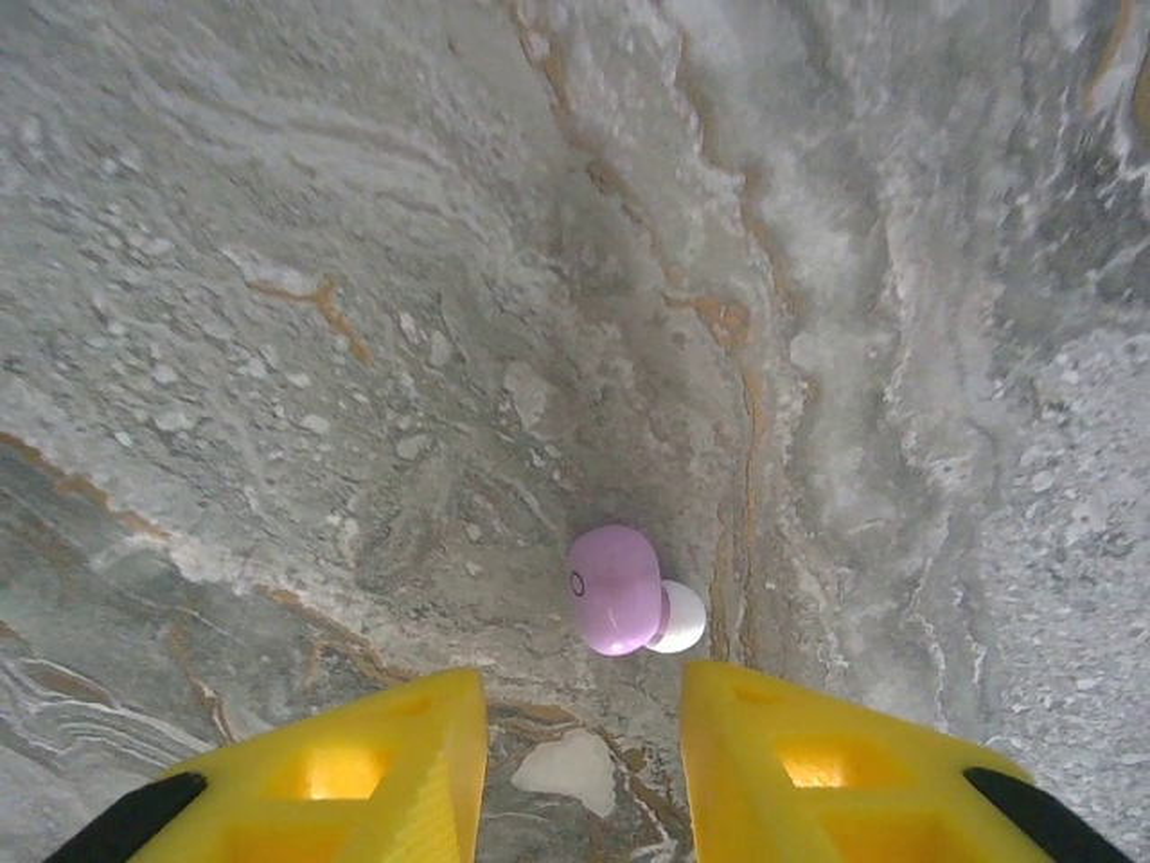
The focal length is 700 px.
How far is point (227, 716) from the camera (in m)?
0.13
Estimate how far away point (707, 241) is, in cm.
11.0
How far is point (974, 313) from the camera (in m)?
0.12
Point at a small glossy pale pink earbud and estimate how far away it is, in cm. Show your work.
Position in the image: (629, 610)
Edge pixels: (632, 531), (640, 646)
Apparent span = sqrt((640 - 632)**2 + (646 - 531)**2) = 115 px
Actual span ~ 1.9 cm
Distance from the camera = focal length * actual span / apparent span = 700 * 1.9 / 115 = 11.6 cm
